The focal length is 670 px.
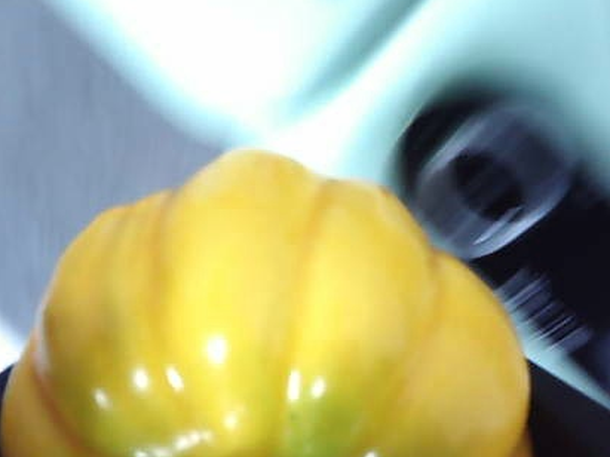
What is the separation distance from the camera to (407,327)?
0.083 meters

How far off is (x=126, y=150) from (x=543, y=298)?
169mm

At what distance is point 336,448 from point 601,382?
0.532 ft

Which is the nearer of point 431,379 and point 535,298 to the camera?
point 431,379

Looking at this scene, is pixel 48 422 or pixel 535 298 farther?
pixel 535 298

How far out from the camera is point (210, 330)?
76mm

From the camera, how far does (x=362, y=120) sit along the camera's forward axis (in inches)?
8.10

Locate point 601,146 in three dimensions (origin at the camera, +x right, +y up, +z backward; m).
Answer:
(0.086, 0.024, -0.199)

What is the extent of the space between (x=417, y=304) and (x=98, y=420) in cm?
4.1

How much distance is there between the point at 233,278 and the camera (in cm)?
7.9

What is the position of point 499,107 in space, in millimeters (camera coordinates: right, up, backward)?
(54, 34, -188)

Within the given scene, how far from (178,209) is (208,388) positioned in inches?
0.94

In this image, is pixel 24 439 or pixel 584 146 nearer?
pixel 24 439

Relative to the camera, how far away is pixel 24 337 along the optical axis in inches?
11.71

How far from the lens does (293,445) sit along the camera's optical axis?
77 mm

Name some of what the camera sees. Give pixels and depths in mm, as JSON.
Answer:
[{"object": "pumpkin", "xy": [270, 374], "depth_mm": 77}]

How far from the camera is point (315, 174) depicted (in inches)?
3.79

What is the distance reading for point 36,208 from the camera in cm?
28.4
